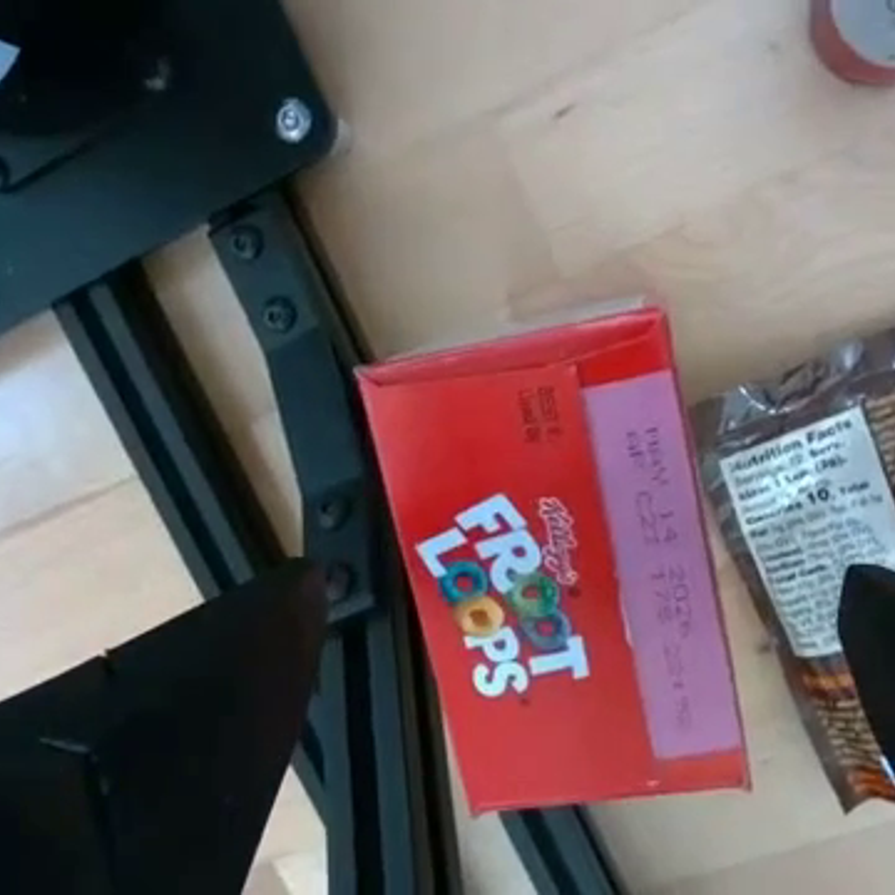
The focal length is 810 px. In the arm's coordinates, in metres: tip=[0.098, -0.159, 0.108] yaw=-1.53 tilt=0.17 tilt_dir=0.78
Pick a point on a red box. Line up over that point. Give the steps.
Red box: at (528, 423)
Spot straight below the gripper: (579, 592)
Error right in the picture ≈ -0.007 m
Error up in the picture ≈ 0.023 m
Picture right, in the arm's axes = (cos(yaw), sin(yaw)) = (cos(-1.53), sin(-1.53)) = (0.041, -0.999)
Picture up, in the arm's axes = (-sin(yaw), cos(yaw)) = (0.999, 0.041)
Move = error right * picture right + error up * picture up = -0.007 * (0.041, -0.999) + 0.023 * (0.999, 0.041) = (0.023, 0.008) m
Goal = tip + move = (0.098, -0.159) + (0.023, 0.008) = (0.121, -0.151) m
Length of the move = sqrt(0.023^2 + 0.008^2) = 0.024 m
Lined up before moving (within 0.02 m)? 0.024 >= 0.02, so no
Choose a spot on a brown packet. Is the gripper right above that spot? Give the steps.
Brown packet: at (853, 446)
Spot straight below the gripper: (579, 592)
Error right in the picture ≈ 0.070 m
Error up in the picture ≈ -0.003 m
Picture right, in the arm's axes = (cos(yaw), sin(yaw)) = (cos(-1.53), sin(-1.53)) = (0.041, -0.999)
Picture up, in the arm's axes = (-sin(yaw), cos(yaw)) = (0.999, 0.041)
Move = error right * picture right + error up * picture up = 0.070 * (0.041, -0.999) + (-0.003) * (0.999, 0.041) = (0.000, -0.070) m
Goal = tip + move = (0.098, -0.159) + (0.000, -0.070) = (0.098, -0.229) m
Length of the move = sqrt(0.000^2 + (-0.070)^2) = 0.070 m
Lined up (within 0.02 m)? 0.070 >= 0.02, so no
